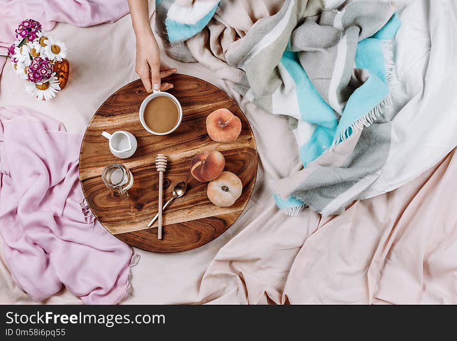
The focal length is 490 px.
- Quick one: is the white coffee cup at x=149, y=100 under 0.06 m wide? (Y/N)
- N
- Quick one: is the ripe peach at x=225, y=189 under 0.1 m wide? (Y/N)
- Y
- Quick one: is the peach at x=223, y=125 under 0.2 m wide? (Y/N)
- Y
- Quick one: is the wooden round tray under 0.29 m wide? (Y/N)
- N
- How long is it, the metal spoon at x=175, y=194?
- Looks like 0.125 m.
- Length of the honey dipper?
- Probably 0.179 m.
